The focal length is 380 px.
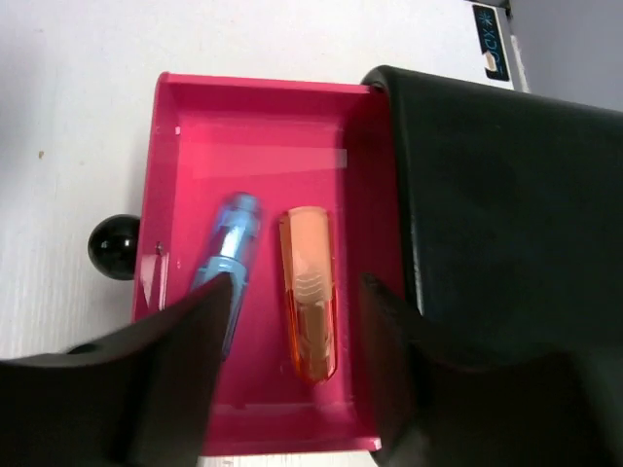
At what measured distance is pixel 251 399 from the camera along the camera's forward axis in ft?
0.589

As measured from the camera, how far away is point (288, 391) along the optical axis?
18.4cm

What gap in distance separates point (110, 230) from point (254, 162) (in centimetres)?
7.9

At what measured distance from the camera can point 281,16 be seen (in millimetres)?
400

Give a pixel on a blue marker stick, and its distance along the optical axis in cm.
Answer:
(229, 243), 17.2 cm

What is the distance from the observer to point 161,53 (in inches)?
13.79

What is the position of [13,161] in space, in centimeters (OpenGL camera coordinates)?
(-23.2, 6.1, -29.3)

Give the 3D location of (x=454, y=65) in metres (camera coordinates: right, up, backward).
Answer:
(0.170, 0.208, -0.452)

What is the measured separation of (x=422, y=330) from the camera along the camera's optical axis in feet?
0.294

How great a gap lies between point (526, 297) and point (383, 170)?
3.36 inches

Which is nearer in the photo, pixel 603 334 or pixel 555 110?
pixel 603 334

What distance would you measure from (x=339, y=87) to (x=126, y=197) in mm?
203

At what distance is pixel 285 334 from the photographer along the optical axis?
188mm

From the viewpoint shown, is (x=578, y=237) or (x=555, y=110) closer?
(x=578, y=237)

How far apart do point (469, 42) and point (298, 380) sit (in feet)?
1.541

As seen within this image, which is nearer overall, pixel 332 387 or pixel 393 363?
pixel 393 363

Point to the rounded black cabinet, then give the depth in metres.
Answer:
(496,195), 0.178 metres

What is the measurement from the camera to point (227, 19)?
380mm

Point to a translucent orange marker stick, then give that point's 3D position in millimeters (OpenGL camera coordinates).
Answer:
[310,292], at (-1, -25, -182)

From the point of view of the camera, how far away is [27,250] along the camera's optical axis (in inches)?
11.01
